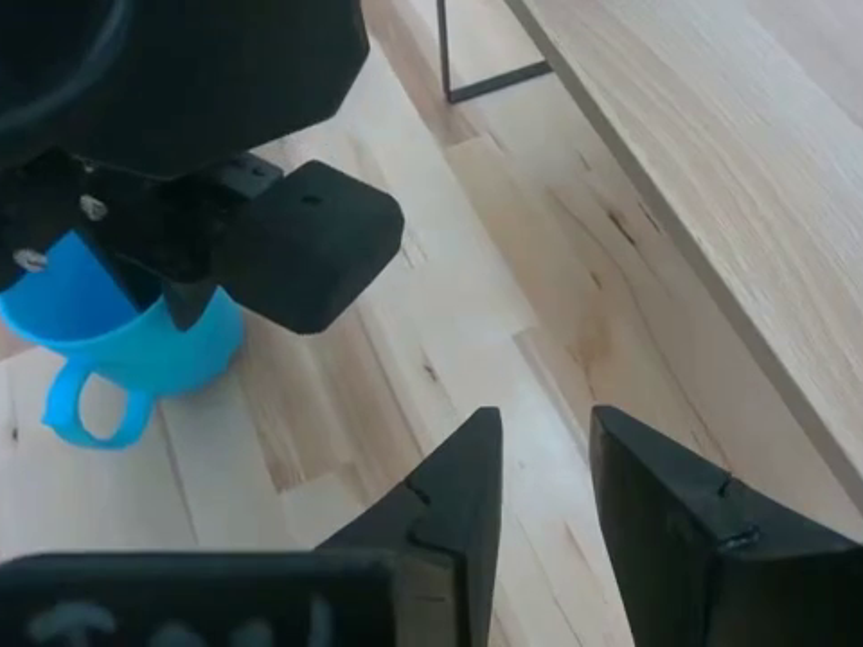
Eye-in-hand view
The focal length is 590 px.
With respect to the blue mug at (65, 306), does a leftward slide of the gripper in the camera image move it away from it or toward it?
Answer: toward it
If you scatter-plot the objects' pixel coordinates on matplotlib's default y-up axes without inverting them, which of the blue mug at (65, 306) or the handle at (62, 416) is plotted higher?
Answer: the handle
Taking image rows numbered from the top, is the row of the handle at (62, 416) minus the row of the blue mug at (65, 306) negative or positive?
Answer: positive
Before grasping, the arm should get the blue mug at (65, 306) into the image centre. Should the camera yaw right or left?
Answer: left
